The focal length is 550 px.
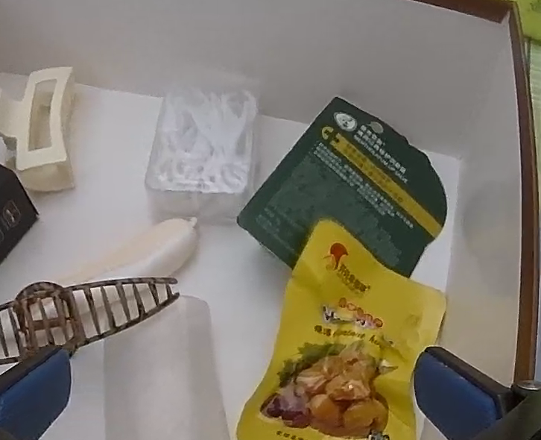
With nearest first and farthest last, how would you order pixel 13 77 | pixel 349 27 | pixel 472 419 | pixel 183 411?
pixel 472 419 < pixel 183 411 < pixel 349 27 < pixel 13 77

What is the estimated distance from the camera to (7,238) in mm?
275

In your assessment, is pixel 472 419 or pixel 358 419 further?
pixel 358 419

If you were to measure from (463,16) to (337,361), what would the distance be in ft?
0.56

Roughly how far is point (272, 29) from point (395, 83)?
72 mm

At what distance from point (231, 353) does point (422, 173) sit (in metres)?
0.14

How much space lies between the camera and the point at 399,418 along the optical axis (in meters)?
0.23

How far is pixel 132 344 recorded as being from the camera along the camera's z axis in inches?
9.12

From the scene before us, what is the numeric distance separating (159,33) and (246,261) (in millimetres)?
140

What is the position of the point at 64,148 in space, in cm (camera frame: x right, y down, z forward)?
(-11.5, -4.0, 29.5)

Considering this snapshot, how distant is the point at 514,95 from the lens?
0.21 metres

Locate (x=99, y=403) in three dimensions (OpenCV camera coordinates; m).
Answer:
(-0.079, 0.086, 0.241)

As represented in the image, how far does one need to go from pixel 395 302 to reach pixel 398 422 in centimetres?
5.9

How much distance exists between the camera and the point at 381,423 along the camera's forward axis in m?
0.23

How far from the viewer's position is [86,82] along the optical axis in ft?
1.15

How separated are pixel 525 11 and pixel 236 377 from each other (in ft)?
1.11

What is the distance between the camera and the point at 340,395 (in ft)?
0.76

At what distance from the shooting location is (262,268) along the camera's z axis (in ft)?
0.92

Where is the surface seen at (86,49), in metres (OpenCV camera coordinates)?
(-0.115, -0.107, 0.326)

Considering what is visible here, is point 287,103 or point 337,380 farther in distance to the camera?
point 287,103

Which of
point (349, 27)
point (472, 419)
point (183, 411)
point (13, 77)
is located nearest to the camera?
point (472, 419)

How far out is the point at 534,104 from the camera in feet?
1.17
